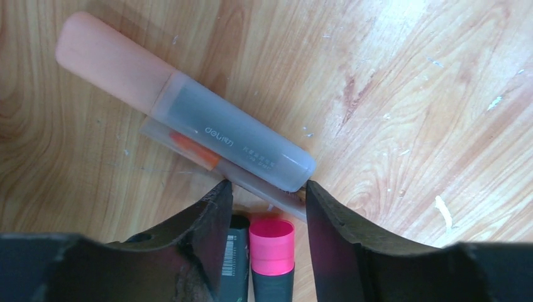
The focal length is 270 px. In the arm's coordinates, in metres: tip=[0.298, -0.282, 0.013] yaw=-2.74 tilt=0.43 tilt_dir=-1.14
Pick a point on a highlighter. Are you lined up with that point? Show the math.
Highlighter: at (97, 53)
Where the gripper would land: (268, 185)
Gap right in the picture ≈ -0.067 m
Gap up in the picture ≈ 0.070 m
Picture right, in the arm's axes = (cos(yaw), sin(yaw)) = (cos(-2.74), sin(-2.74)) = (-0.920, -0.391)
Picture up, in the arm's axes = (-sin(yaw), cos(yaw)) = (0.391, -0.920)
Move = gap right × picture right + gap up × picture up = -0.067 × (-0.920, -0.391) + 0.070 × (0.391, -0.920) = (0.089, -0.038) m
New position = tip + move = (0.298, -0.282) + (0.089, -0.038) = (0.387, -0.320) m
Length of the move = √(0.089² + (-0.038)²) = 0.097 m
Lined up (within 0.02 m)? 0.097 ≥ 0.02, so no
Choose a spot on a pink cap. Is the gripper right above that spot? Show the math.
Pink cap: at (271, 231)
Where the gripper would land: (268, 185)
Gap right in the picture ≈ 0.002 m
Gap up in the picture ≈ -0.025 m
Picture right, in the arm's axes = (cos(yaw), sin(yaw)) = (cos(-2.74), sin(-2.74)) = (-0.920, -0.391)
Picture up, in the arm's axes = (-sin(yaw), cos(yaw)) = (0.391, -0.920)
Move = gap right × picture right + gap up × picture up = 0.002 × (-0.920, -0.391) + (-0.025) × (0.391, -0.920) = (-0.012, 0.022) m
New position = tip + move = (0.298, -0.282) + (-0.012, 0.022) = (0.286, -0.260) m
Length of the move = √((-0.012)² + 0.022²) = 0.025 m
Lined up (within 0.02 m)? 0.025 ≥ 0.02, so no
